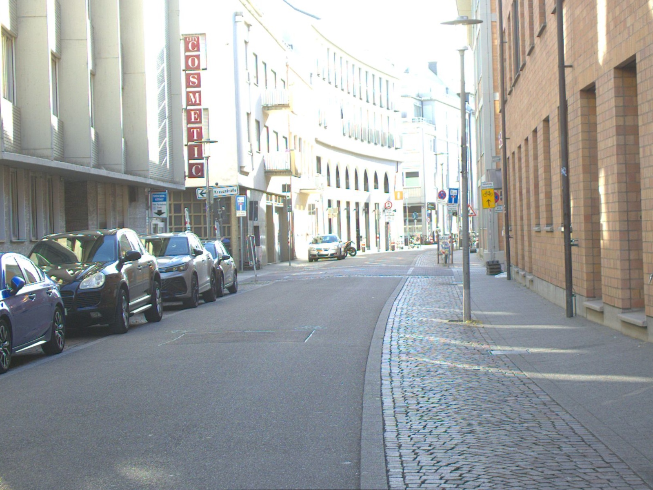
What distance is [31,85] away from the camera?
29561mm

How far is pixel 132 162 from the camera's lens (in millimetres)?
36808

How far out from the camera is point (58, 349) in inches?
735

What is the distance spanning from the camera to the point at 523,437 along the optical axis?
9881 millimetres

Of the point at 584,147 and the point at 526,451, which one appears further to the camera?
the point at 584,147

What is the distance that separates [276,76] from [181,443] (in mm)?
60044

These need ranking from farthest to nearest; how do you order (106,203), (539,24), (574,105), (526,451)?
(106,203) → (539,24) → (574,105) → (526,451)

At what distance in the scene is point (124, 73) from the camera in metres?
36.8

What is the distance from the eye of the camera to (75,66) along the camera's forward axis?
33137 millimetres

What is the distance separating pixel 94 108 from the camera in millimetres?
33183

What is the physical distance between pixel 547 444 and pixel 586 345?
789 centimetres

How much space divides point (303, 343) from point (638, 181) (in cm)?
486

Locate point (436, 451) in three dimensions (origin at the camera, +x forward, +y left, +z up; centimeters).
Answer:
(938, -74, -137)

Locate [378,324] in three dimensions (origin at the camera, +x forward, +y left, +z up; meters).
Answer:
(21.91, -0.82, -1.23)

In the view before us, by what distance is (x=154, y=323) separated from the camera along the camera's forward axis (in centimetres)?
2404

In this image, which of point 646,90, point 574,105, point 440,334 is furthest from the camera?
point 574,105

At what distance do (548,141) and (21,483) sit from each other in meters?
23.1

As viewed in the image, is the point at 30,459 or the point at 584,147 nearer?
the point at 30,459

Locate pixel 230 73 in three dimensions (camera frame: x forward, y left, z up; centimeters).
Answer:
(5817, 399, 709)

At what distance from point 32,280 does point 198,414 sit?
6078 mm

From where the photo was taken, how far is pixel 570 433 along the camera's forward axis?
10.2 meters

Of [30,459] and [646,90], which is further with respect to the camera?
[646,90]

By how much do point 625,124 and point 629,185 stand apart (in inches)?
31.6
